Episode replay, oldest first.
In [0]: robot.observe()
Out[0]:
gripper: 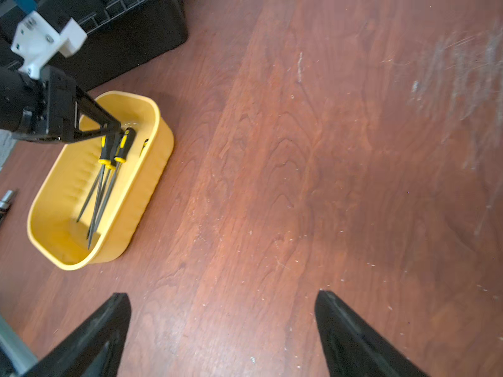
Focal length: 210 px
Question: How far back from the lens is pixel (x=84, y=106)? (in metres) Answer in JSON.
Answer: {"answer_m": 0.246}

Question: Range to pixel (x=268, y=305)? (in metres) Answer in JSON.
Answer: {"answer_m": 0.244}

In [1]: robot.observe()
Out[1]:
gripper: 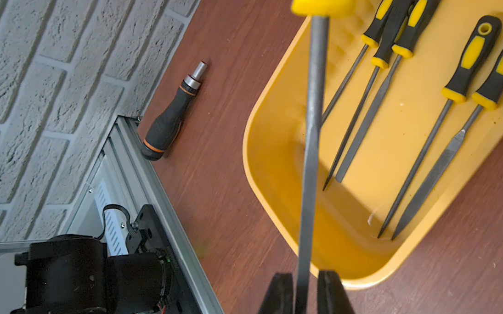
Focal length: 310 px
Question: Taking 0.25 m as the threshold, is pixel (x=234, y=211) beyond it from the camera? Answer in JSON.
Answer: {"answer": true}

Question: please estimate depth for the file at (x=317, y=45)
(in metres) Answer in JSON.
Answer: {"answer_m": 0.059}

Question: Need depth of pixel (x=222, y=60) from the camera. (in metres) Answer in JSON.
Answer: {"answer_m": 0.434}

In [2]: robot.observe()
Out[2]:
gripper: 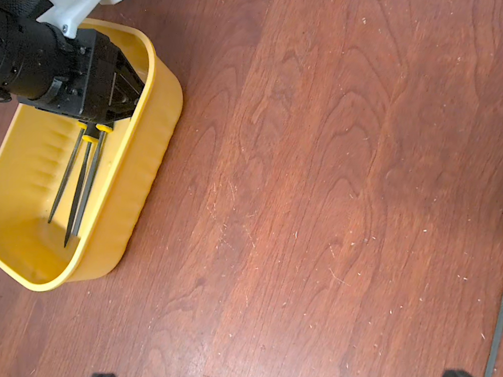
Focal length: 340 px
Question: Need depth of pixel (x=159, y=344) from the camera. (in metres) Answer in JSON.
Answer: {"answer_m": 0.324}

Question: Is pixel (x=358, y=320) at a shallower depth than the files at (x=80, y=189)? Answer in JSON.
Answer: {"answer": true}

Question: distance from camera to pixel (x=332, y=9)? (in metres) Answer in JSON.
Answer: {"answer_m": 0.317}

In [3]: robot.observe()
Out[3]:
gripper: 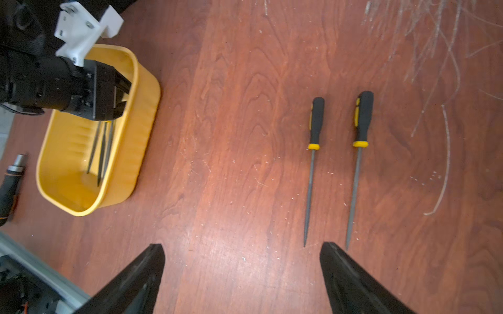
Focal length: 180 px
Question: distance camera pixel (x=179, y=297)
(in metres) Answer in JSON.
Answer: {"answer_m": 0.262}

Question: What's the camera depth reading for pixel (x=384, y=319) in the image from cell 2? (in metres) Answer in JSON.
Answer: {"answer_m": 0.242}

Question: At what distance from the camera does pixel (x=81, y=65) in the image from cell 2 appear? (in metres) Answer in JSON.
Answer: {"answer_m": 0.304}

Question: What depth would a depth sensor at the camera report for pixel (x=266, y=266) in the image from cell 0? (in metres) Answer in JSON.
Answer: {"answer_m": 0.256}

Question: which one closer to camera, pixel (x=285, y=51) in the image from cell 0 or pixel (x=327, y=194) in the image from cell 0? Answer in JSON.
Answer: {"answer": "pixel (x=327, y=194) in the image from cell 0"}

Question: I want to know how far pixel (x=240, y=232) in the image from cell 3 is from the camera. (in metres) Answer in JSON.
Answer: {"answer_m": 0.245}

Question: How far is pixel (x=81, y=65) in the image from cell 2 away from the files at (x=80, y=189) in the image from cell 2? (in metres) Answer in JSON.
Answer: {"answer_m": 0.149}

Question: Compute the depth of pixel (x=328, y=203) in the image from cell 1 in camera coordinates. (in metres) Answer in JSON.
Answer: {"answer_m": 0.274}

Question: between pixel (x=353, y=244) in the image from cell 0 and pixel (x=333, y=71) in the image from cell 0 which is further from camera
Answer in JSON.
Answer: {"answer": "pixel (x=333, y=71) in the image from cell 0"}

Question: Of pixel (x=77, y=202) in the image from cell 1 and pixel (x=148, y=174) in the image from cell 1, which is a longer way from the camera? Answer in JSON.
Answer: {"answer": "pixel (x=77, y=202) in the image from cell 1"}

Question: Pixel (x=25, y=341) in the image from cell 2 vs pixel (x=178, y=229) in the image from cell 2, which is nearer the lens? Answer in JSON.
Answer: {"answer": "pixel (x=178, y=229) in the image from cell 2"}

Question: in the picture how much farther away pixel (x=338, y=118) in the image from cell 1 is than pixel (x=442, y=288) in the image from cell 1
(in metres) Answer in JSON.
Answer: {"answer_m": 0.070}

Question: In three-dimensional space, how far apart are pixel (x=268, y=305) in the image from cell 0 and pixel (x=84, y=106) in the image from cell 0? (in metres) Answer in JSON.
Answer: {"answer_m": 0.321}

